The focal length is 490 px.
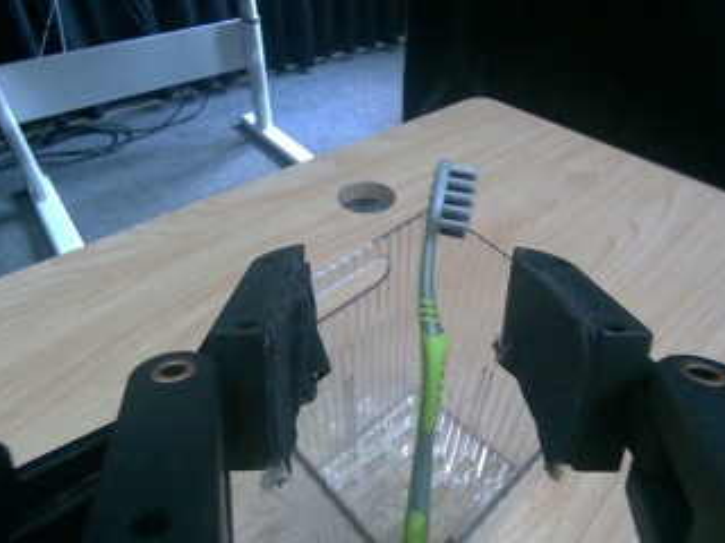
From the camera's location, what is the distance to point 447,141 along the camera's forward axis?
50.8 cm

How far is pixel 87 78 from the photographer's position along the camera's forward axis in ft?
4.82

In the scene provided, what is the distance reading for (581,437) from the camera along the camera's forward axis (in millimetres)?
78

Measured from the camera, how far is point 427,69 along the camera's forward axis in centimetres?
128.5

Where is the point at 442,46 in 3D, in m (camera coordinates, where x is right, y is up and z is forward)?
(0.197, 0.553, 1.203)

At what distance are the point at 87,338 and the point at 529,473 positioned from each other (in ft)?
0.89

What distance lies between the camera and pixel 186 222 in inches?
15.78

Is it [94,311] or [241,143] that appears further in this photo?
[241,143]

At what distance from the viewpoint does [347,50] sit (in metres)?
2.56

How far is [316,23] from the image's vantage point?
236.5cm

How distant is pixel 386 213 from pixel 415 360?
17.5cm

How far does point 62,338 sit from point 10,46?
6.444 ft

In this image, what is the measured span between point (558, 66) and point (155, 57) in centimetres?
121.9

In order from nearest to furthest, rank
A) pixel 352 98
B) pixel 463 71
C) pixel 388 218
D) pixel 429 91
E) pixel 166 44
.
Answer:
pixel 388 218 → pixel 463 71 → pixel 429 91 → pixel 166 44 → pixel 352 98

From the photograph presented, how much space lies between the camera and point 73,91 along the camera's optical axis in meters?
1.47

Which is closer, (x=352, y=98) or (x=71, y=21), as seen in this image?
(x=71, y=21)

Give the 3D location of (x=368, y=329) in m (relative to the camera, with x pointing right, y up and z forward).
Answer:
(0.002, -0.025, 0.217)

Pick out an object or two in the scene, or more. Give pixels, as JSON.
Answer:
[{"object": "clear box", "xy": [381, 433]}, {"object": "toothbrush", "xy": [427, 340]}]
